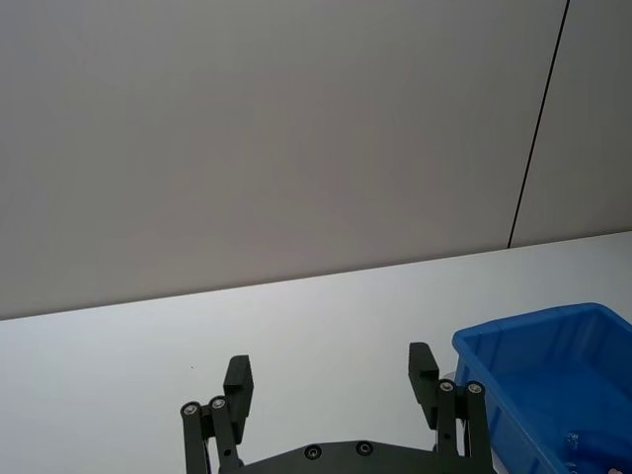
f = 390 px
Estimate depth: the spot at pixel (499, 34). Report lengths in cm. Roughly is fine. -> Its depth is about 48 centimetres.
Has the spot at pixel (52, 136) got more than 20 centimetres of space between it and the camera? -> Yes
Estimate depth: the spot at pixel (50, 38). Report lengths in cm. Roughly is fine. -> Roughly 38 centimetres from the viewpoint.
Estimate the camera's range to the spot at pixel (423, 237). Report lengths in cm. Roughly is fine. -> 60 centimetres from the camera.
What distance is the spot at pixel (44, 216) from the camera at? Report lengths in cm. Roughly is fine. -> I'd say 46 centimetres.
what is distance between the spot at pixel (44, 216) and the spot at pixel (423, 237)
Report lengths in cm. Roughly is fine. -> Best guess: 51 centimetres.
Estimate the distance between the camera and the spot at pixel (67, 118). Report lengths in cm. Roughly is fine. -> 42 centimetres from the camera.
